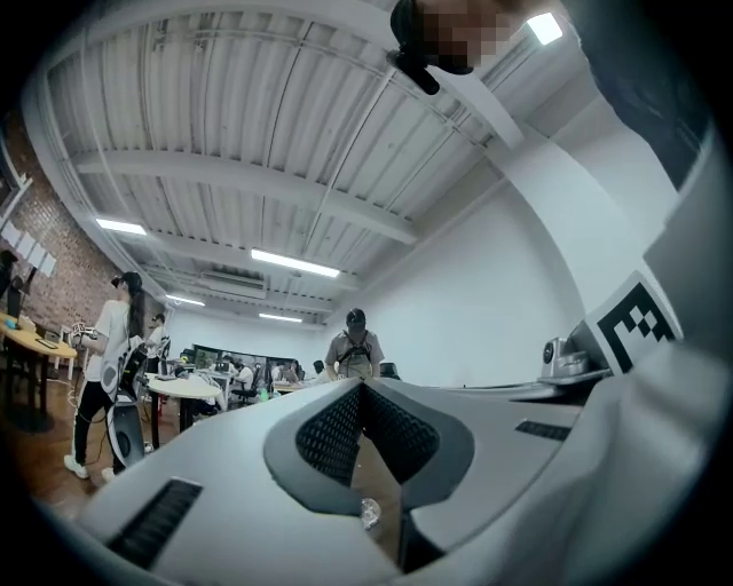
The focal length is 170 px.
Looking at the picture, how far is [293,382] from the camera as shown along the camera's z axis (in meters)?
3.329

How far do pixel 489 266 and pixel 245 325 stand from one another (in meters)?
5.733

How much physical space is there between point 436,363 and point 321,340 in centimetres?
378.5

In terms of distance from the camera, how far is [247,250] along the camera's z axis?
275.9cm

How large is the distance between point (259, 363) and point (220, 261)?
135.62 inches

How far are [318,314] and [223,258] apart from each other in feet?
10.320

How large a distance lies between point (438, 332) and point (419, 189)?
1752 mm

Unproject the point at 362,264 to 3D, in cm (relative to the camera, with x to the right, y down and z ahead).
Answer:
(-4.8, -51.6, 341.1)

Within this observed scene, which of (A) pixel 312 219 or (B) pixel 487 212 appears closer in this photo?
(B) pixel 487 212

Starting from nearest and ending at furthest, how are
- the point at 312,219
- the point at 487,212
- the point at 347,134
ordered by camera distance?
1. the point at 347,134
2. the point at 487,212
3. the point at 312,219

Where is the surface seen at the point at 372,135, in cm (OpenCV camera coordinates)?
(7.6, -149.9, 133.2)

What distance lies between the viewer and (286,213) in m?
2.137

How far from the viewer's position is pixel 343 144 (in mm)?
1394

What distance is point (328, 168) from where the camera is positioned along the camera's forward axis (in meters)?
1.631

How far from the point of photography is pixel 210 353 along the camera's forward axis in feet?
13.121

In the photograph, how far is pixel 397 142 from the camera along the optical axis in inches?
54.70

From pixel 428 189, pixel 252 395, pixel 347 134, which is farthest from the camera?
pixel 252 395

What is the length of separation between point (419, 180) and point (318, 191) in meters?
1.166

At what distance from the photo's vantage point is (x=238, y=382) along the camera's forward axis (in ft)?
11.239

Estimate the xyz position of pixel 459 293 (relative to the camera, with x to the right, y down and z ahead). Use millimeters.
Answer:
(1047, 31, 1765)

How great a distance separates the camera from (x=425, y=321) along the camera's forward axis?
2118 millimetres

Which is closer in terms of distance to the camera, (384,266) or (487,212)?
(487,212)

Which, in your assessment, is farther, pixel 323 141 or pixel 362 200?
pixel 362 200
